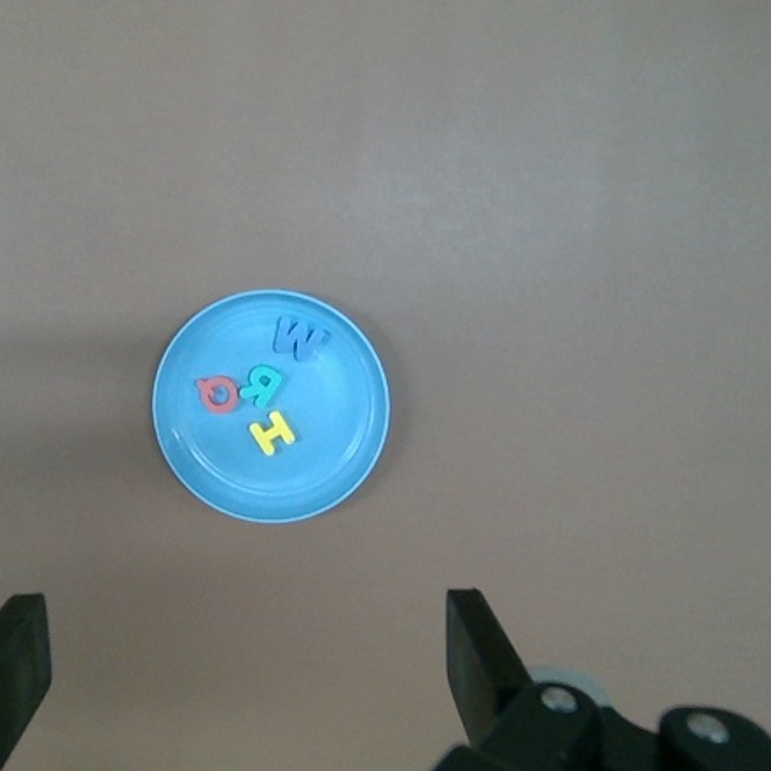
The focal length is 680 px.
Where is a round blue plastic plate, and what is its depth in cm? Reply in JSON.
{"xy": [273, 404], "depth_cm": 58.2}
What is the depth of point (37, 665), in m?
0.143
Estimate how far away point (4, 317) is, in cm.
59.1
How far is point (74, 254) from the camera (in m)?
0.582
